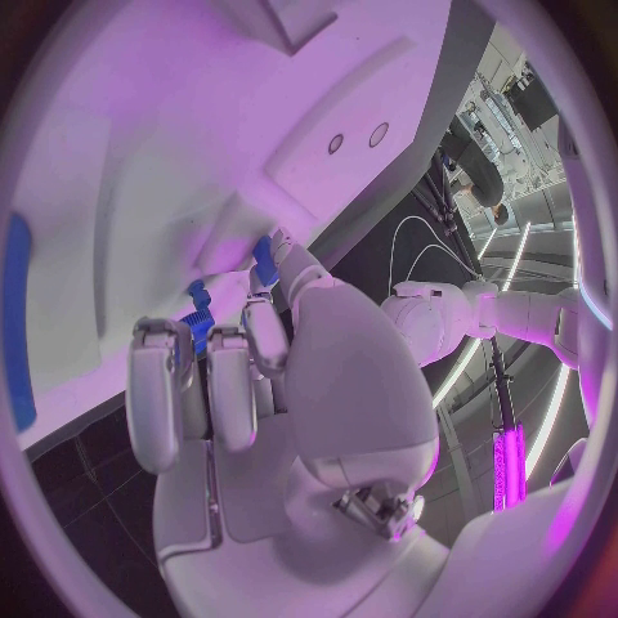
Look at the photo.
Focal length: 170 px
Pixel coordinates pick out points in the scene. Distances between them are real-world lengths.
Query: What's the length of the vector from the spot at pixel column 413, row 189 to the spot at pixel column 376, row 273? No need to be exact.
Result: roughly 31 centimeters
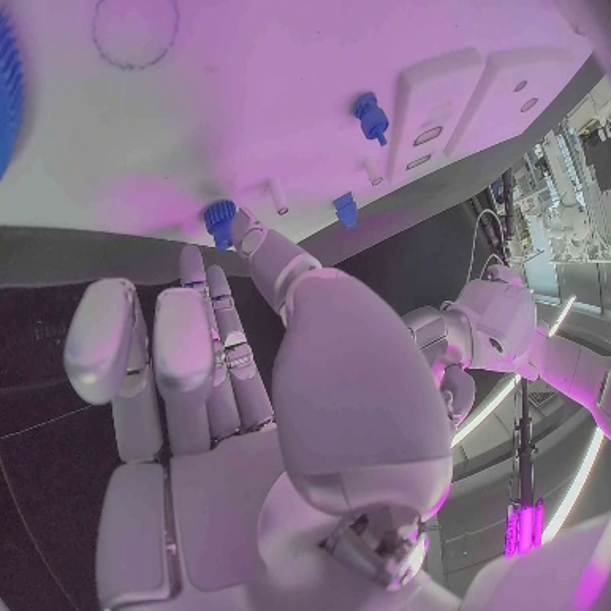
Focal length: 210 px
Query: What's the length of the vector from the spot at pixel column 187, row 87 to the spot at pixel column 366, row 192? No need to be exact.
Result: roughly 20 centimeters
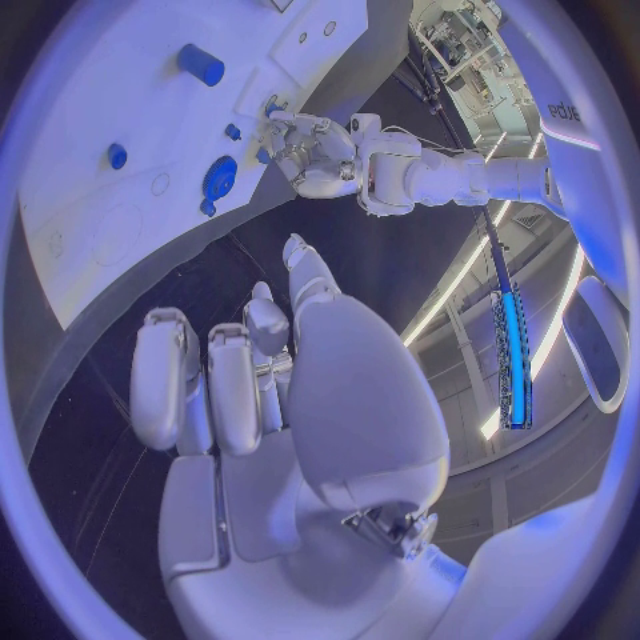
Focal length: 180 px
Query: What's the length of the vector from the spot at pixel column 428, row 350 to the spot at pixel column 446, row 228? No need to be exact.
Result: roughly 219 centimeters
